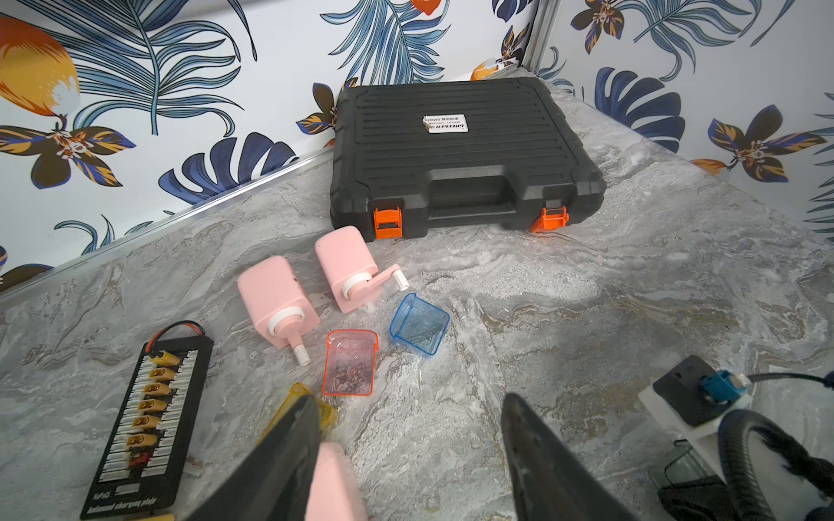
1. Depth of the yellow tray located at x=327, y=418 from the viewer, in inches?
It's about 11.8 in away.
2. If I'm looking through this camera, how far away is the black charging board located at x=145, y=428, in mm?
280 mm.
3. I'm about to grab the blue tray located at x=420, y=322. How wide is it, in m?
0.064 m
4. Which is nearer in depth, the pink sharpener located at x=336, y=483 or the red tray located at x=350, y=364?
The pink sharpener is closest.
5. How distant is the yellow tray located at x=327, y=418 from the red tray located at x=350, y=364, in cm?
The distance is about 5.4 cm.
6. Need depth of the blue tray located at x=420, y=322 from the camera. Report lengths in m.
It's roughly 0.356 m from the lens.
